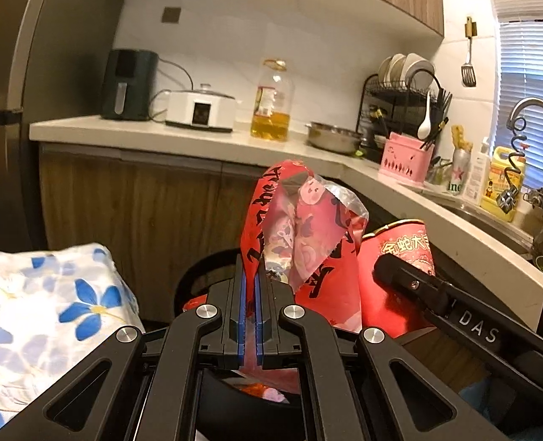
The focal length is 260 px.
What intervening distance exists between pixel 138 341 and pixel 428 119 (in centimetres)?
108.1

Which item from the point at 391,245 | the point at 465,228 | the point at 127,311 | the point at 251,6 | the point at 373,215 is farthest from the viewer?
the point at 251,6

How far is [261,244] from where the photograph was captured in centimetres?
11.5

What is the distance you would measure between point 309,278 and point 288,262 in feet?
0.045

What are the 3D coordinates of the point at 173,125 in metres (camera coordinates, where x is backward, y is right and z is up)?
(-0.859, -0.364, 0.350)

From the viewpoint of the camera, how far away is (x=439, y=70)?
35.14 inches

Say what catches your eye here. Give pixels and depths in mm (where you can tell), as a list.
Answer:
- air fryer [130,84]: 777 mm
- dish rack [405,99]
- oil bottle [272,104]: 939 mm
- cooker [201,108]: 807 mm
- sink [476,212]
- steel bowl [334,137]: 1033 mm

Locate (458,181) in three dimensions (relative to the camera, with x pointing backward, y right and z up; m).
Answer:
(-0.793, 0.732, 0.130)

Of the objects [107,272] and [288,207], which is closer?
[288,207]

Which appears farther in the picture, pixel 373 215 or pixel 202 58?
pixel 202 58

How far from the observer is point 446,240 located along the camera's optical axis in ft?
1.108

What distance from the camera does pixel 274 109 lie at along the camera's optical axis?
95.4 centimetres

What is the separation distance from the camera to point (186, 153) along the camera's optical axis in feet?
2.073

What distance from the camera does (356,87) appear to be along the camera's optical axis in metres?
1.191

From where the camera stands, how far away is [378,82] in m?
1.031

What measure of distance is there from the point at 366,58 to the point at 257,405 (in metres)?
1.505

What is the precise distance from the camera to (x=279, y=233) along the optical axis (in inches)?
5.11

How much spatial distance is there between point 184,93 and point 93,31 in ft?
1.783
